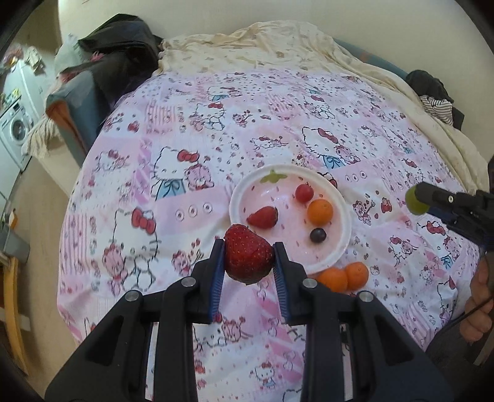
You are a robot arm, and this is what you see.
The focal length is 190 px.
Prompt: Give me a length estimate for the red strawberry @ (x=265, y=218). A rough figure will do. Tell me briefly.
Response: About 5 centimeters, I think.

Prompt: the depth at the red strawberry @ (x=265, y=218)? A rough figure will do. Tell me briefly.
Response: Estimated at 28 centimeters.

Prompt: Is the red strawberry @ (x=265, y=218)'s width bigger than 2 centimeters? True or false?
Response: true

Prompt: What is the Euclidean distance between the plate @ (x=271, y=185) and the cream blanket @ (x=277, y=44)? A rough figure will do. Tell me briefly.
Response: Looks like 120 centimeters.

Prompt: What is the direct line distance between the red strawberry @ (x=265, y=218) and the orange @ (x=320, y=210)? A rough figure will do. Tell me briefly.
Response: It comes to 9 centimeters.

